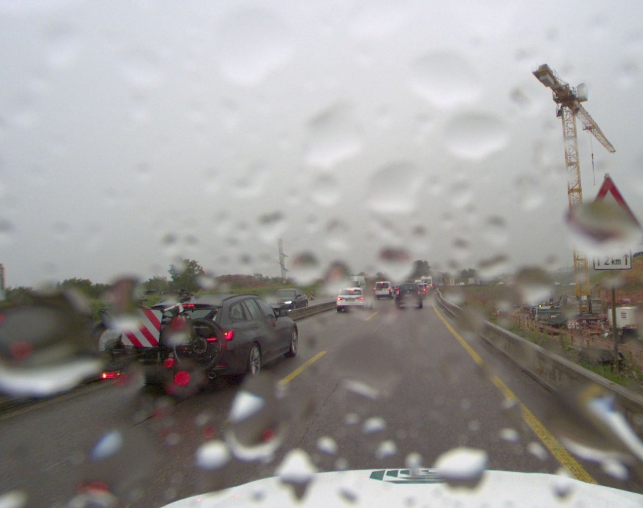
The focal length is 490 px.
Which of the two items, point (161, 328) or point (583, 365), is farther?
point (161, 328)

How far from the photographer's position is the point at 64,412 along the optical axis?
6091 millimetres

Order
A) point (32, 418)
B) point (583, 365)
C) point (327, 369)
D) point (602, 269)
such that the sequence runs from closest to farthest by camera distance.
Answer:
point (583, 365) < point (32, 418) < point (602, 269) < point (327, 369)

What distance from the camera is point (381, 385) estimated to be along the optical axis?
742 cm

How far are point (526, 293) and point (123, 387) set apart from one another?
5563mm

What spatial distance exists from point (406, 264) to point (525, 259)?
2367 centimetres

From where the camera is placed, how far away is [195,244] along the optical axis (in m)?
6.62

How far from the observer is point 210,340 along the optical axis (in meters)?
6.86

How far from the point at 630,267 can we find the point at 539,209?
157 centimetres

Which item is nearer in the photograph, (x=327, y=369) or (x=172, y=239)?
(x=172, y=239)

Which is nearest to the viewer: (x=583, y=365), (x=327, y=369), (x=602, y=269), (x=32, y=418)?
(x=583, y=365)

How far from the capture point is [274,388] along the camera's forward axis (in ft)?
24.3

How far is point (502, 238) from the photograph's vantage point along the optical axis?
7162 millimetres

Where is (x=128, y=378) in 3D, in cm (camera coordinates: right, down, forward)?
(-223, 148, 627)

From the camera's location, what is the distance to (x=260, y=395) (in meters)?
7.10

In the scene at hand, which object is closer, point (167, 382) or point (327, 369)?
point (167, 382)

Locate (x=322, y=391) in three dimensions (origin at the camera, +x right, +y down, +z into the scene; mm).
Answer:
(59, 1948, 7058)

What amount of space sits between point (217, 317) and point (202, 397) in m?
1.04

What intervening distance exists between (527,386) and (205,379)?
15.0 ft

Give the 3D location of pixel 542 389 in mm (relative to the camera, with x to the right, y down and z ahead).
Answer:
(3293, 1968, 6740)

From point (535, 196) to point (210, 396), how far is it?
5400 millimetres

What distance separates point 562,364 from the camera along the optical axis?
6.75m

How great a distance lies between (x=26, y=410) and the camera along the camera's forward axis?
5.96 m
